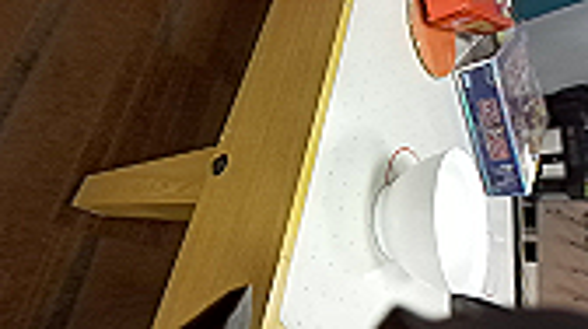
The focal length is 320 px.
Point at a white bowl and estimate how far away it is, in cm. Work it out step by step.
Location: (428, 211)
Edges: (432, 159), (432, 285)
Apparent size = 285 - 159 = 126 px
Physical size: about 11.1 cm
Depth = focal length * physical size / apparent size = 320 * 11.1 / 126 = 28.2 cm
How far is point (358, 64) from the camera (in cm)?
34.9
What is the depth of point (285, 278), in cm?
21.4
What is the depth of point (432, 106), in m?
0.483
